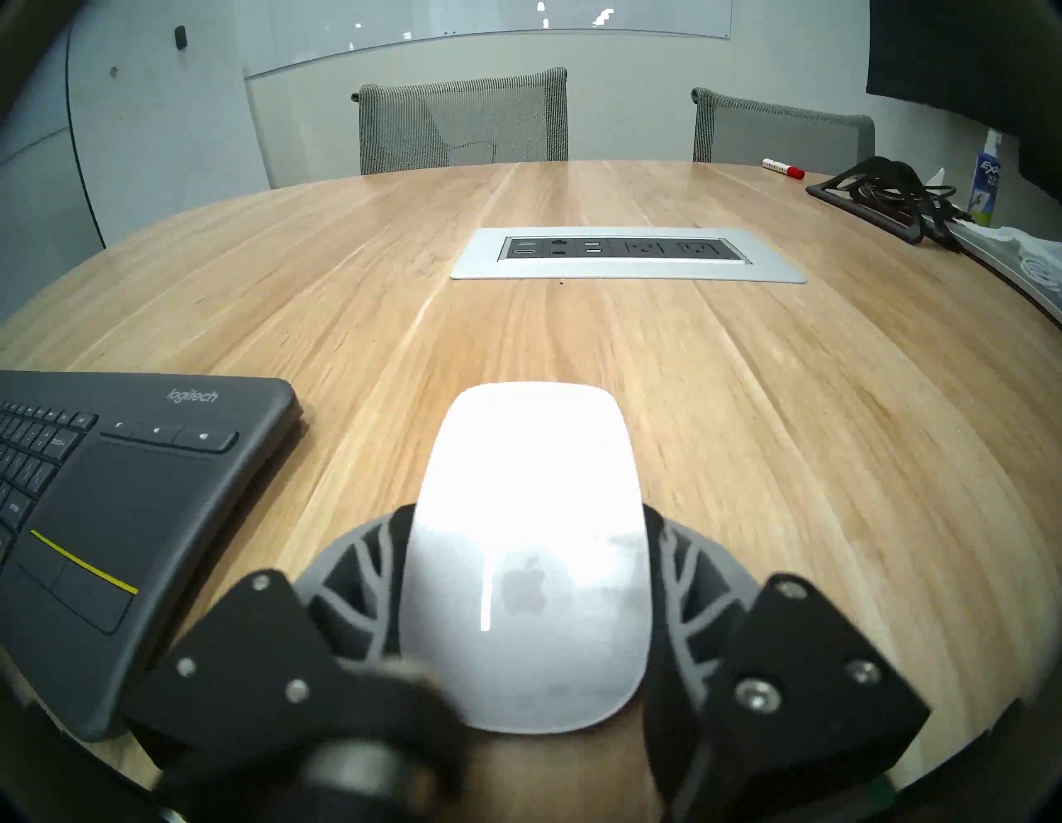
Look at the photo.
Measure the width of the mouse from the image. Answer in a sentence.
Side to side, the width of the mouse is about 2 inches.

